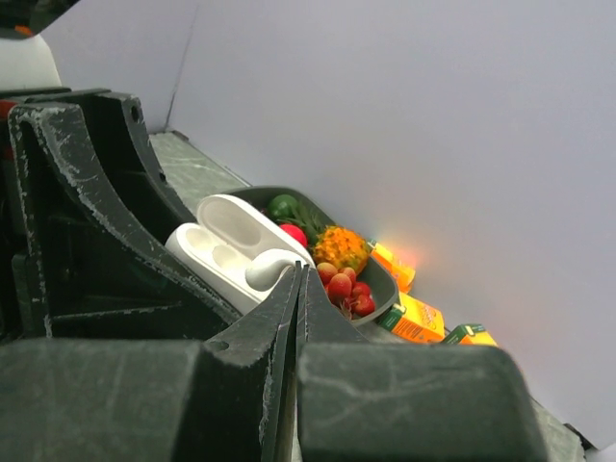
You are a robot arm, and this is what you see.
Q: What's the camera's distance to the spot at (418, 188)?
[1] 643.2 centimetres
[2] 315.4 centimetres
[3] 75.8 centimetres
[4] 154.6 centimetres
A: 3
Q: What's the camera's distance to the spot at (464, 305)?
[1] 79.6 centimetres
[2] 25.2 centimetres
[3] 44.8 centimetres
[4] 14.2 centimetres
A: 1
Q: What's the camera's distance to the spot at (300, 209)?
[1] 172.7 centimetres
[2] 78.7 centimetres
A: 2
